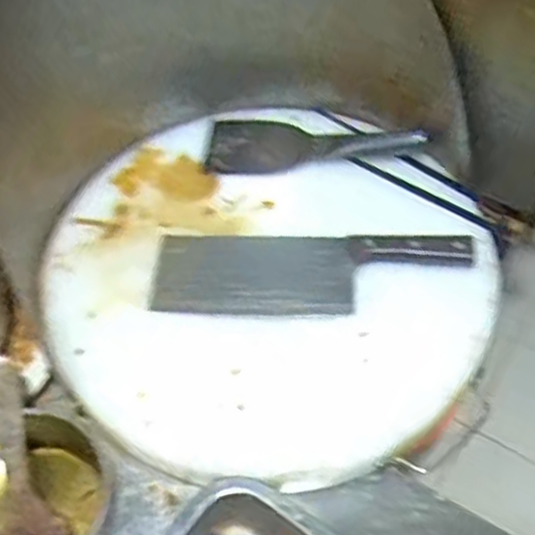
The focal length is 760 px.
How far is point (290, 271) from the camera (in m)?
0.680
